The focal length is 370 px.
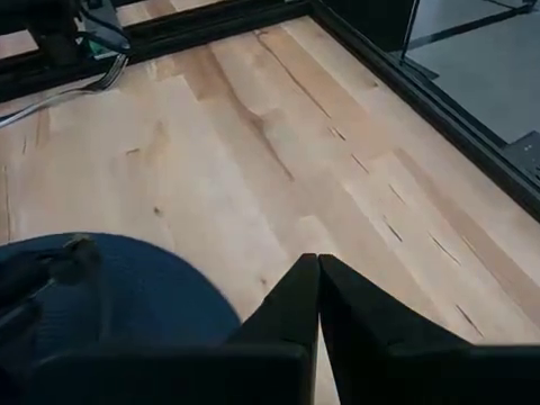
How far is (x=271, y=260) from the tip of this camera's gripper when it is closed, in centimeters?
22.1

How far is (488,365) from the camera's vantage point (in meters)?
0.03

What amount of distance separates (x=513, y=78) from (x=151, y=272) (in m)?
2.08

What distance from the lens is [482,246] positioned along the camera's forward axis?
324 mm

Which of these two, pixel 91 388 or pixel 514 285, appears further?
pixel 514 285

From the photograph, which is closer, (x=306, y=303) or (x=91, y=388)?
(x=91, y=388)

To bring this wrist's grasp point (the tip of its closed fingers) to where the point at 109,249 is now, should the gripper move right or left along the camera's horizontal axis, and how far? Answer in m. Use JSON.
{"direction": "left", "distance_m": 0.140}

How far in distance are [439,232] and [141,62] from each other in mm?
458

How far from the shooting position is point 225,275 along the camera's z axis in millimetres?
320

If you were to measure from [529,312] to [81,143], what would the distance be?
48.3 centimetres

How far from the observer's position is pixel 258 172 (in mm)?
391

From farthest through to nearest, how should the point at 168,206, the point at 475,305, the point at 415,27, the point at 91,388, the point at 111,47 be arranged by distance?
the point at 415,27, the point at 111,47, the point at 168,206, the point at 475,305, the point at 91,388

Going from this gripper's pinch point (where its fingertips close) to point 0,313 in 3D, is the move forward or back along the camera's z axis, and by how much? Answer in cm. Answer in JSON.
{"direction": "forward", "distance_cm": 8.9}

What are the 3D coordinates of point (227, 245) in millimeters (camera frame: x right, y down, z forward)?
(-39, 40, 339)

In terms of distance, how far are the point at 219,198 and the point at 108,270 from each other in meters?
0.13

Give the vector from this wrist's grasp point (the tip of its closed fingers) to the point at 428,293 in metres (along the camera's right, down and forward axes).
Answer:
(0.120, 0.057, 0.193)

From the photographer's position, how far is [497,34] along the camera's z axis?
200.2 centimetres

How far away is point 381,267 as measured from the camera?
318mm

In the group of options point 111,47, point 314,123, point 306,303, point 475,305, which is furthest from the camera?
point 111,47

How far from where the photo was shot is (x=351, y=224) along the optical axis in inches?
13.64

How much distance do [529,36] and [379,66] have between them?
6.929 ft

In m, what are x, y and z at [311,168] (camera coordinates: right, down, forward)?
(0.044, -0.037, 0.391)

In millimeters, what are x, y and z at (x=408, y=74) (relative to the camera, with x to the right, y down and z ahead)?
(176, -162, 456)

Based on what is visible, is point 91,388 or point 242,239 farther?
point 242,239

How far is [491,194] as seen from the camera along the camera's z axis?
1.178ft

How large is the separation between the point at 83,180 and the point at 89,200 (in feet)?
0.10

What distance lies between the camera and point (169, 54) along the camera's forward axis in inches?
21.21
